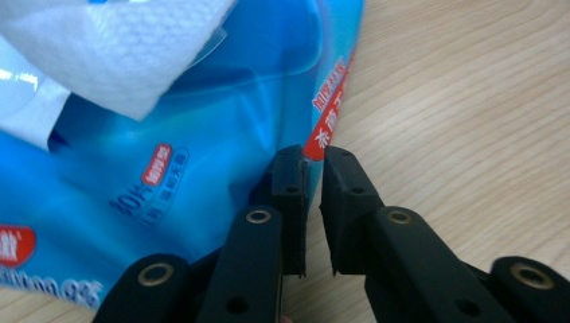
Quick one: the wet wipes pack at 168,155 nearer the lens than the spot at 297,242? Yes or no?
no
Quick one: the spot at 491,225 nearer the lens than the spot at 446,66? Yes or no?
yes
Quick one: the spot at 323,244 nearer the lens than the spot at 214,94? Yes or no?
yes
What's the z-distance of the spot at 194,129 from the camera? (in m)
0.143
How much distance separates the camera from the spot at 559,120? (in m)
0.140
